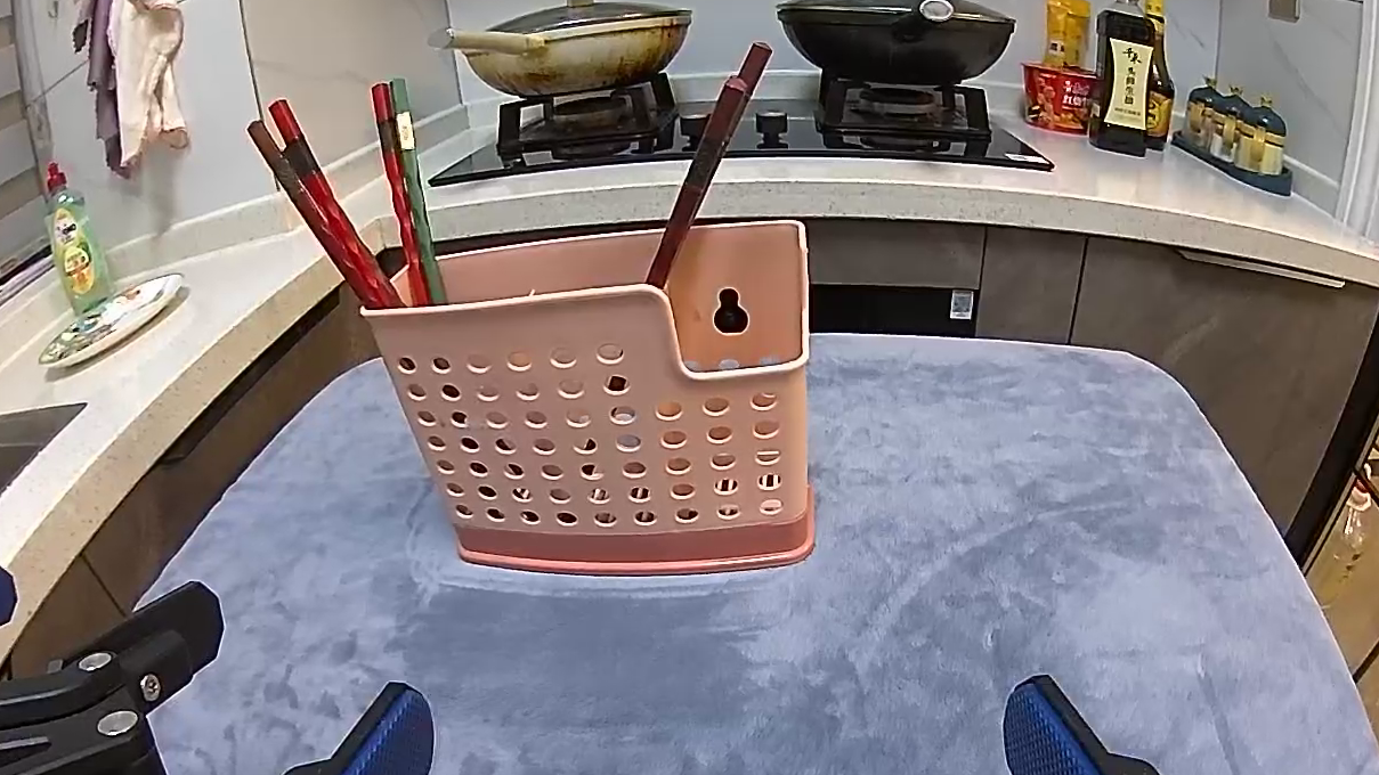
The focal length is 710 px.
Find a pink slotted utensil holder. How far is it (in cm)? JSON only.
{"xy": [597, 419], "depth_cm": 28.5}
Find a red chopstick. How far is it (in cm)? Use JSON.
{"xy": [736, 90], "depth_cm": 20.1}
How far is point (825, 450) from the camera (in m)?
0.399
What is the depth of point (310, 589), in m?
0.343
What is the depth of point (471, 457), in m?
0.309
